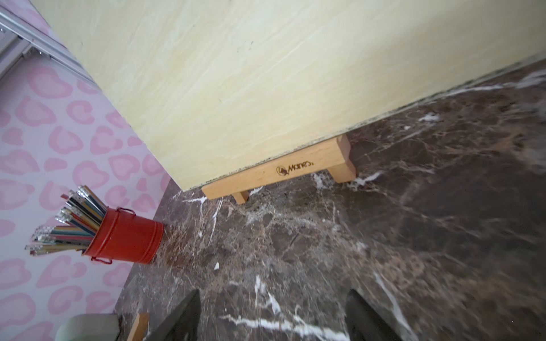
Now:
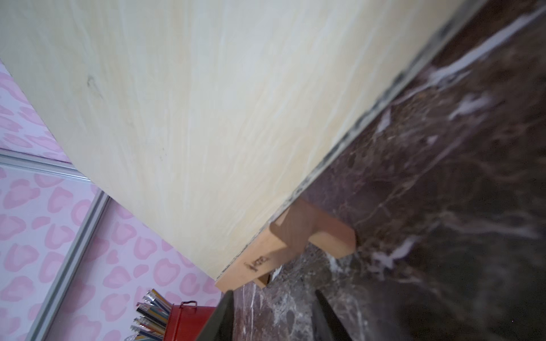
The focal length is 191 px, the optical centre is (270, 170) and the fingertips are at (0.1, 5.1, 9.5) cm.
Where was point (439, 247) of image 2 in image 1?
[393, 176]
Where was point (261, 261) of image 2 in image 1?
[301, 166]
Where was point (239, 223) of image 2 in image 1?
[279, 136]
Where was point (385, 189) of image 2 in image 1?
[371, 146]
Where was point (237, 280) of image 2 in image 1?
[248, 183]
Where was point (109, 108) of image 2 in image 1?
out of view
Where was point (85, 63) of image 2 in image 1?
out of view
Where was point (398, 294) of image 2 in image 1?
[363, 196]
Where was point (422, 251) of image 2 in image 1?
[383, 177]
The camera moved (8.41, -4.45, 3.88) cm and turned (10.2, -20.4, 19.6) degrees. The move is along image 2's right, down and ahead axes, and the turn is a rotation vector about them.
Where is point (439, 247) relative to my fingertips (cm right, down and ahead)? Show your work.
Same point in image 1: (393, 176)
Lens distortion: small
Corrected for the turn = (393, 176) rotated by (-10.2, 20.4, -19.6) degrees = (523, 146)
Shift in y = 146 - 247 = -101 px
Pixels from centre = 146 - 170 = -24 px
Depth = (focal length * move down - pixels from centre * move ahead) / shift = (191 * (-4.45) - (-24) * 3.88) / (-101) = (-849.95 - (-93.12)) / (-101) = -756.83 / (-101) = 7.5 cm
Right of the camera ≈ 6.6 cm
Down from the camera ≈ 2.8 cm
Offset = (right, down, depth) - fingertips = (6.6, 2.8, 7.5) - (0.1, 5.1, 9.5) = (6.5, -2.3, -2.0) cm
If I closed now, would that point be between the fingertips? no
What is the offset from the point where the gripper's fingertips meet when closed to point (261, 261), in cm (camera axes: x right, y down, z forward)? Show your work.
Same point in image 1: (301, 166)
Lens distortion: small
Corrected for the turn = (301, 166) rotated by (-10.2, 20.4, -19.6) degrees = (380, 177)
Shift in x = 380 - 261 = 119 px
Pixels from centre = 380 - 270 = 110 px
Depth = (focal length * move right - pixels from centre * move ahead) / shift = (191 * 8.41 - 110 * 3.88) / 119 = (1606.31 - 426.8) / 119 = 1179.51 / 119 = 9.9 cm
Right of the camera ≈ -0.5 cm
Down from the camera ≈ 4.4 cm
Offset = (right, down, depth) - fingertips = (-0.5, 4.4, 9.9) - (0.1, 5.1, 9.5) = (-0.6, -0.7, 0.4) cm
If I closed now, would that point be between the fingertips? maybe
